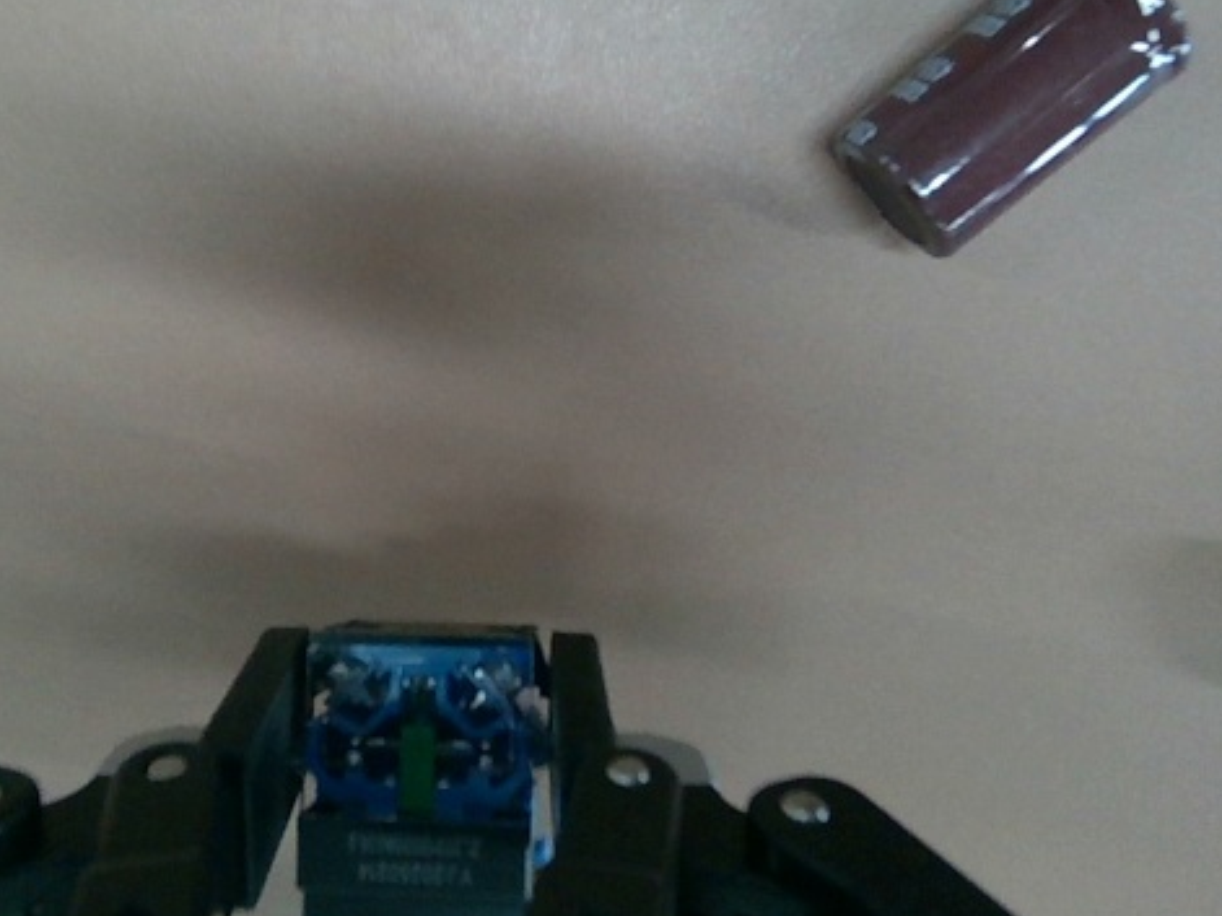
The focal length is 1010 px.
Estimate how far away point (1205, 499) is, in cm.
20.8
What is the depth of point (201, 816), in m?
0.109
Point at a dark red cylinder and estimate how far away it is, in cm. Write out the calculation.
Location: (1067, 50)
Edge pixels: (963, 27), (1067, 156)
Size in the image = √((1067 - 963)² + (156 - 27)²) = 166 px
True size ≈ 2.9 cm
Depth = focal length × true size / size in the image = 1010 × 2.9 / 166 = 17.6 cm
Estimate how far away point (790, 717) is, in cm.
22.1
